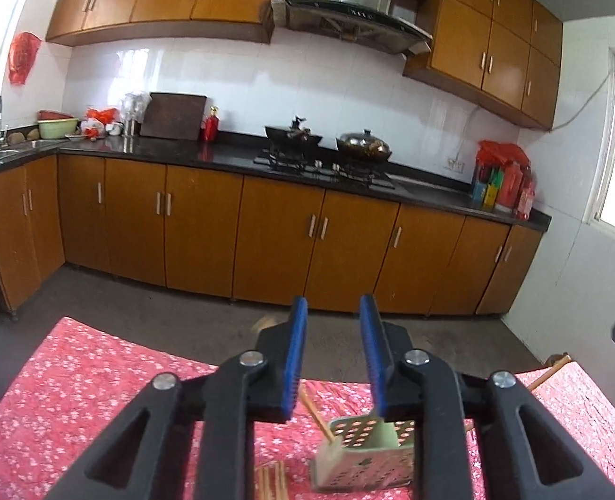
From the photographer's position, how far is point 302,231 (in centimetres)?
139.8

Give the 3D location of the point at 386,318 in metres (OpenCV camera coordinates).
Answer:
(0.471, 0.422, 1.687)

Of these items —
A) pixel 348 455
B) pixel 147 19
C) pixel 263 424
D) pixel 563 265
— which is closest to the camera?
pixel 348 455

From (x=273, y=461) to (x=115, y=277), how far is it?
1.650 metres

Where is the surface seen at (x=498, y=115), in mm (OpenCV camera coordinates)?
(1440, -1016, 1684)

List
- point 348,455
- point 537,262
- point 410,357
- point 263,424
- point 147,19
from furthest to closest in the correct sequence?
point 537,262 > point 147,19 > point 263,424 > point 348,455 > point 410,357

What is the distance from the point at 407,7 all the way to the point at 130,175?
201.4 cm

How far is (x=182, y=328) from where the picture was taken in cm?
131.3

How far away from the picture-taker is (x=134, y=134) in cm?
157.0

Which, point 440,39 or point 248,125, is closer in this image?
point 440,39

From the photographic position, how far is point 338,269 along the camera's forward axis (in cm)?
150.4

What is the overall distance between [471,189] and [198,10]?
216.7 centimetres

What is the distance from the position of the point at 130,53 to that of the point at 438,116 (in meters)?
2.240

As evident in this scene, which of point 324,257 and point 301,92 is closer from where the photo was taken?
point 324,257

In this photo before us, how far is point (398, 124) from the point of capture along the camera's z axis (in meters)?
1.737

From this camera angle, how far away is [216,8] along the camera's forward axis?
3.459 ft

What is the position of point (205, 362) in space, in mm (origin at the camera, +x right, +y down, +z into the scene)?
(-458, 501, 1171)

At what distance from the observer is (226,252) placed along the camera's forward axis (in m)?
1.420

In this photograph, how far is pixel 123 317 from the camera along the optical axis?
123.8 centimetres

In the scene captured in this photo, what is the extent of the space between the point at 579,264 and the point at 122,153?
2652 millimetres

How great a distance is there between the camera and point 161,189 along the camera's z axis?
1254mm

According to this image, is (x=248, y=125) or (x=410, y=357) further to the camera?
(x=248, y=125)

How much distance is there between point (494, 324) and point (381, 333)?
7.328ft
